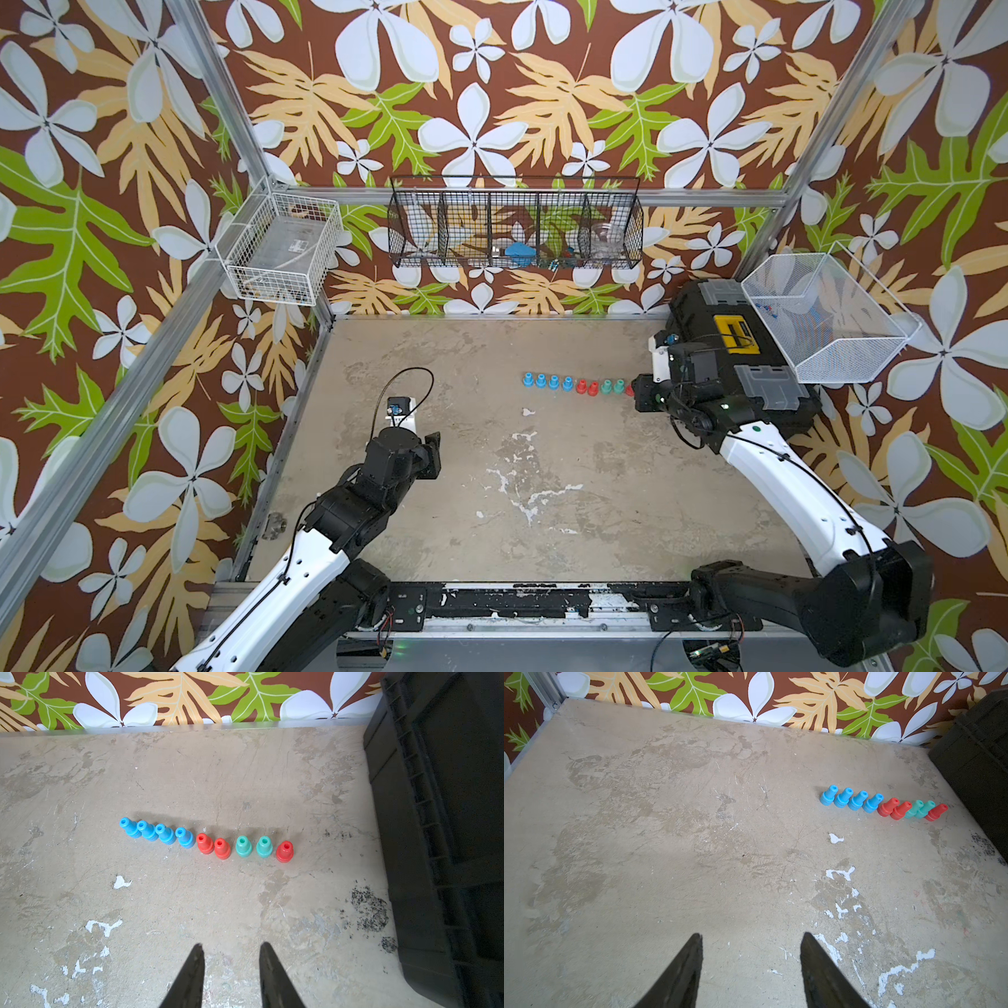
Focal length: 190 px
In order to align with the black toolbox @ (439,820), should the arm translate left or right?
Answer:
right
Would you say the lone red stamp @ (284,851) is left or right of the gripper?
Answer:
right
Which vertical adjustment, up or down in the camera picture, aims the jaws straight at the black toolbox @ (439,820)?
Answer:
up
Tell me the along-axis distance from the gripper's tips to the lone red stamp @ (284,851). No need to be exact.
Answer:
approximately 18 cm
